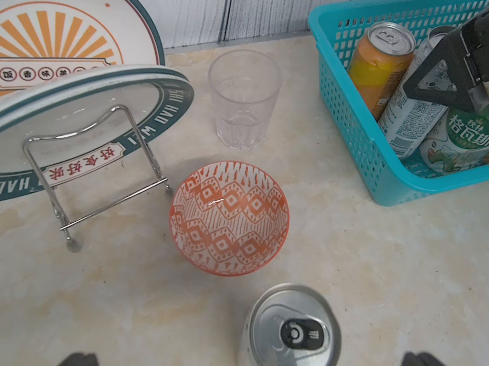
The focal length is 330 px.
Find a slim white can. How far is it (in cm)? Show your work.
Pixel: (289, 337)
Edge pixels: (242, 332), (340, 350)
Size in the image = sqrt((340 - 242)^2 + (350 - 332)^2) = 100 px
Real size ≈ 5.5 cm
Distance from the camera = focal length * real size / size in the image = 330 * 5.5 / 100 = 18.1 cm
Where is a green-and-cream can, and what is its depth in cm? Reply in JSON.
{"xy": [469, 141], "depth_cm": 35.4}
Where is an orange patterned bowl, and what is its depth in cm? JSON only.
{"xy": [229, 218], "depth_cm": 35.8}
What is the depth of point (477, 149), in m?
0.359
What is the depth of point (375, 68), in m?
0.357
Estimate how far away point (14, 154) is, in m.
0.258
